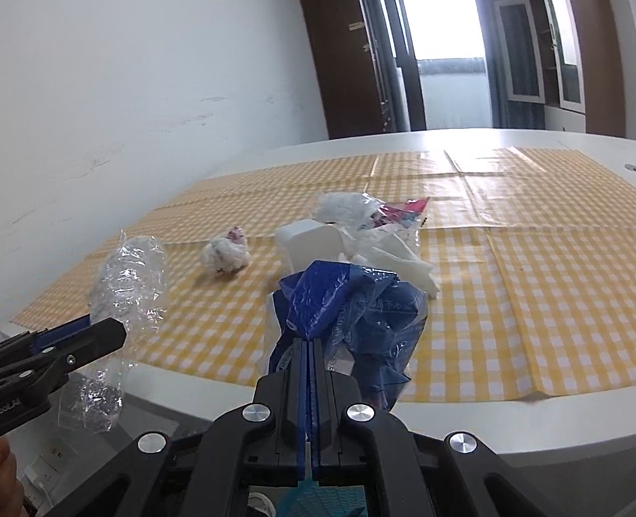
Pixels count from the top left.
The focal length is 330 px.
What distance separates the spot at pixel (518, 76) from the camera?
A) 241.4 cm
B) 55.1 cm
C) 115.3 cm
A) 241.4 cm
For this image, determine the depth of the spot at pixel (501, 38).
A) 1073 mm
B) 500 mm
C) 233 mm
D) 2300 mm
D) 2300 mm
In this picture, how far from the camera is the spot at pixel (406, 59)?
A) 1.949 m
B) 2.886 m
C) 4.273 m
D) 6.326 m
B) 2.886 m
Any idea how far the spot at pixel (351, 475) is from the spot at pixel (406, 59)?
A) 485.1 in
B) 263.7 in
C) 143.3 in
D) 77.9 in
C) 143.3 in
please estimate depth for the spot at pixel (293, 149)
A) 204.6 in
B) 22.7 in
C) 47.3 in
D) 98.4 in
C) 47.3 in
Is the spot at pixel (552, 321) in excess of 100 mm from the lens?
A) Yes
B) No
A) Yes
